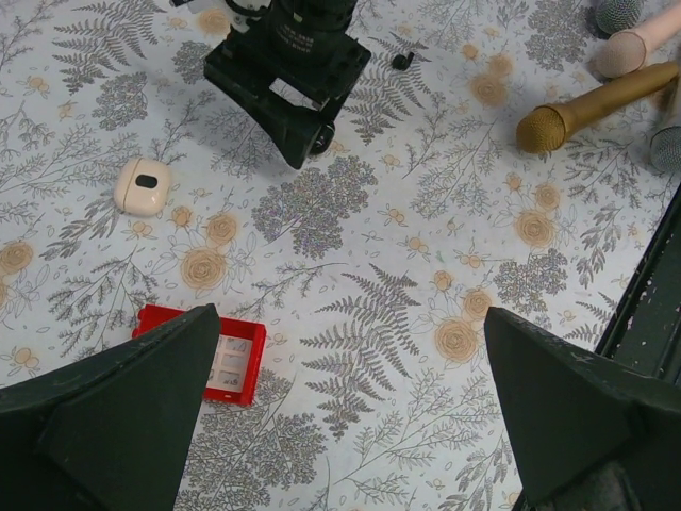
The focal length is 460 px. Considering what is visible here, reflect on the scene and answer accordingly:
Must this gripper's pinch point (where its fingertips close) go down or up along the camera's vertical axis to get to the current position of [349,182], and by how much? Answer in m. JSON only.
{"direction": "up", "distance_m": 0.093}

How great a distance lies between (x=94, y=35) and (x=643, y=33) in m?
0.610

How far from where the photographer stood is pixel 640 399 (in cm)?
7.3

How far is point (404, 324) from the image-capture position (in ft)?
1.359

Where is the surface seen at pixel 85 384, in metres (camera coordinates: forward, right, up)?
(0.083, -0.046, -0.023)

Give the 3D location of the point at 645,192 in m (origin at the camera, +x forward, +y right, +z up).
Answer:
(0.487, 0.335, 0.069)

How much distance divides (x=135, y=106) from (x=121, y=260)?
16.3 centimetres

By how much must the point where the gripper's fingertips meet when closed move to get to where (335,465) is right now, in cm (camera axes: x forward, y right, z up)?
(22.0, -0.6, -15.0)

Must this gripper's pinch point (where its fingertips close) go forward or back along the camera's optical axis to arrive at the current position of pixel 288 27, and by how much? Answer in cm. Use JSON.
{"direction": "forward", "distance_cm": 18.4}

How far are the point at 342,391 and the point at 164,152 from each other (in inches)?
11.16

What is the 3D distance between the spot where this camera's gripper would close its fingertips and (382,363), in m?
0.264

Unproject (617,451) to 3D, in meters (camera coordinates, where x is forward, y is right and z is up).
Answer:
(0.072, 0.045, -0.032)

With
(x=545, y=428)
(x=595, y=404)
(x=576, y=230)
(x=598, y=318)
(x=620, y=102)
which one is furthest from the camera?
(x=620, y=102)

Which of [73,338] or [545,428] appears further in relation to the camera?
[73,338]

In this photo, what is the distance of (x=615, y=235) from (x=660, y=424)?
0.472 m

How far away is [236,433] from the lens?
0.371 m

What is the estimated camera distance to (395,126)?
487 millimetres

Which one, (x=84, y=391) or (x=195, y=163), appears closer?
(x=84, y=391)

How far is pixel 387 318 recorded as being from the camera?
1.360 feet

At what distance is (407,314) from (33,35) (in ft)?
1.567

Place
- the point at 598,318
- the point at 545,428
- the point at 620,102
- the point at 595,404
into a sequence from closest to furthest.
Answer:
1. the point at 595,404
2. the point at 545,428
3. the point at 598,318
4. the point at 620,102

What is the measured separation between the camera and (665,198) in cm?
48.7

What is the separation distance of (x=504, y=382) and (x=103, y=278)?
37.5cm

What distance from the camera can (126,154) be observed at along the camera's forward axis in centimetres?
44.7

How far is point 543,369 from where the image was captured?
101mm

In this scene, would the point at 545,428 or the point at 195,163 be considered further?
the point at 195,163

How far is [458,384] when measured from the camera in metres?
0.399
